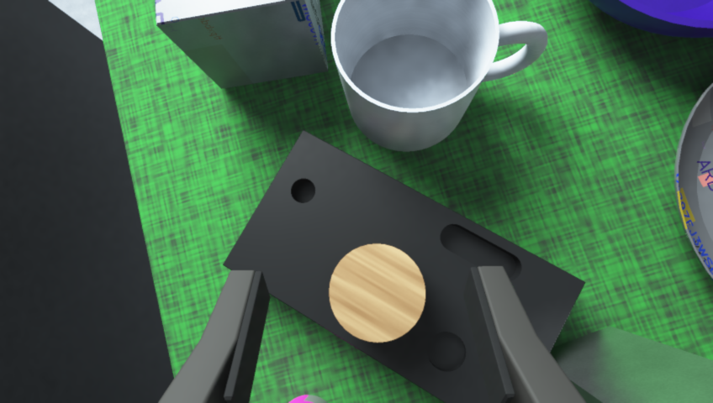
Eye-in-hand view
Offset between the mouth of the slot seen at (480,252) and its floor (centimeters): 0.9 cm
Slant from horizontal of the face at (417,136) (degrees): 89 deg
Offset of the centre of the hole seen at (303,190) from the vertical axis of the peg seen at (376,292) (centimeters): 6.7 cm
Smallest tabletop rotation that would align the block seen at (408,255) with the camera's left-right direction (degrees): 30 deg
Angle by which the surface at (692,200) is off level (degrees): 24 deg
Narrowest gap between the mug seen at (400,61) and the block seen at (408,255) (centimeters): 1.9 cm
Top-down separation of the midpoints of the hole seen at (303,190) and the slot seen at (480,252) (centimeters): 10.1 cm
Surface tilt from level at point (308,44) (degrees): 90 deg
